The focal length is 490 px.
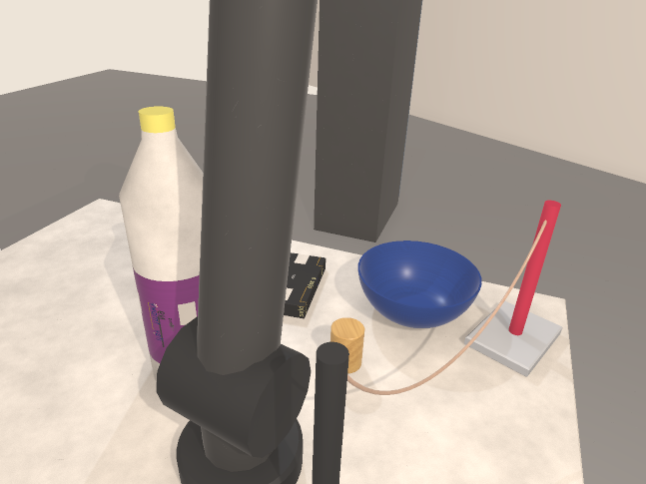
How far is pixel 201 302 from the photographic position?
383 mm

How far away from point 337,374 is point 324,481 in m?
0.10

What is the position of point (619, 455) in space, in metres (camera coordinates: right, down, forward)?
(0.896, 0.645, 1.468)

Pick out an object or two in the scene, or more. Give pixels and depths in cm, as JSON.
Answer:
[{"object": "cylinder", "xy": [350, 339], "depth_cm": 56.7}, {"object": "bottle", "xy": [163, 229], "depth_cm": 45.5}, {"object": "bowl", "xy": [418, 282], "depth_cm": 74.6}]

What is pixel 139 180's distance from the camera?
0.45 m

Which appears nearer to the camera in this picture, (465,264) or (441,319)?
(441,319)

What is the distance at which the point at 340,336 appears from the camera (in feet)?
1.87

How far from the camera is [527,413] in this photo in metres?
0.55

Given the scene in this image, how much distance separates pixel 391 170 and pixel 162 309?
85.23 inches

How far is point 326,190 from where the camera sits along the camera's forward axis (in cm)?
250.0

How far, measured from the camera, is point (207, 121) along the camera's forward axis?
0.33 metres

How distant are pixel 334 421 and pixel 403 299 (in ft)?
1.39

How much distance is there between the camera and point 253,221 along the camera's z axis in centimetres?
34.2

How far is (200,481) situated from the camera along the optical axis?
1.411ft

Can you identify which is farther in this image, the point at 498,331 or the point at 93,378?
the point at 498,331

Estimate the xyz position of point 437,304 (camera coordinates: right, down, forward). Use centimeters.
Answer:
(16.8, 9.2, 71.3)

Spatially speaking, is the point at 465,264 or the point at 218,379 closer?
the point at 218,379

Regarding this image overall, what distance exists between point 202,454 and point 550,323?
0.48 metres
